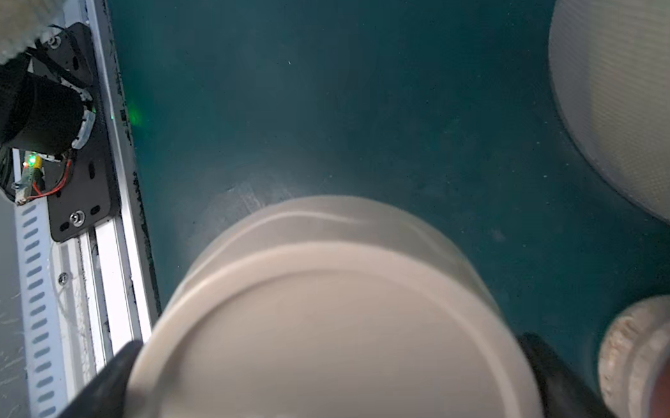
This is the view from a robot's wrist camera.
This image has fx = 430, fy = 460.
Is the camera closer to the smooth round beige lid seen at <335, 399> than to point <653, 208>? Yep
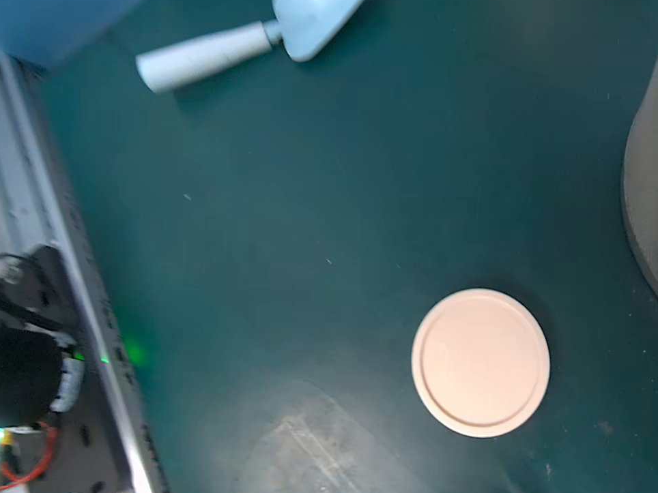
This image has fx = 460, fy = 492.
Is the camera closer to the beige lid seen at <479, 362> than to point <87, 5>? Yep
